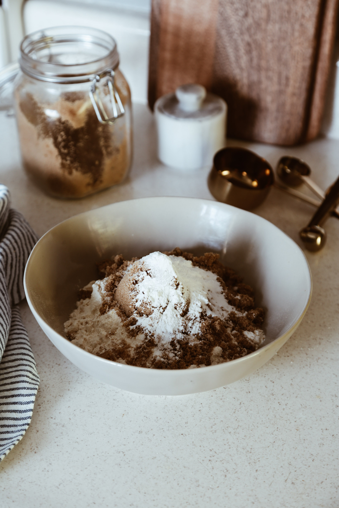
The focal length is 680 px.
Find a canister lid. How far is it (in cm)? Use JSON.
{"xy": [190, 103], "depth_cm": 75.7}
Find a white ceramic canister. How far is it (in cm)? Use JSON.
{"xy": [189, 127], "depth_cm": 75.1}
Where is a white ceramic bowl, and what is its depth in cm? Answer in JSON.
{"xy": [166, 233], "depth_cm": 65.8}
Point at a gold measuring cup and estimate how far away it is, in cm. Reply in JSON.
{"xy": [240, 178], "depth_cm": 73.5}
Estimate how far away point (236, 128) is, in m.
0.84
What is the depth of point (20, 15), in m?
0.92
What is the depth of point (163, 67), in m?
0.84
